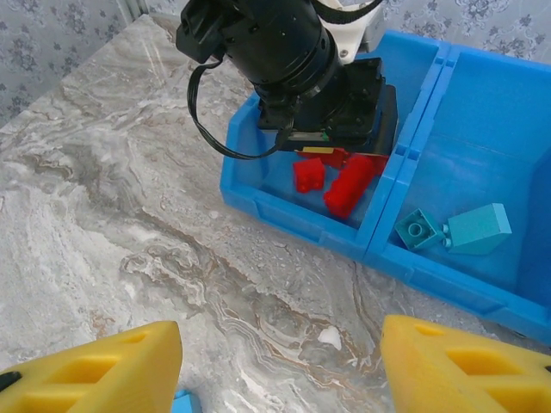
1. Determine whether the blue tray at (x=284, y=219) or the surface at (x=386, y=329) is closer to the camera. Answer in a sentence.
The nearer one is the surface at (x=386, y=329).
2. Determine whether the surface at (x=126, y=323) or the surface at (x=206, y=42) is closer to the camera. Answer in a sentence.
The nearer one is the surface at (x=206, y=42).
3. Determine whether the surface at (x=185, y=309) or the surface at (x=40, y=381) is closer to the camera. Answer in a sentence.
The nearer one is the surface at (x=40, y=381).
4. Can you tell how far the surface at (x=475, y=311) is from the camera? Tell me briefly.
Roughly 284 millimetres from the viewpoint.
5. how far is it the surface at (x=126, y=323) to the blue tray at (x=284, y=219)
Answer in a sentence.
The distance is about 180 millimetres.
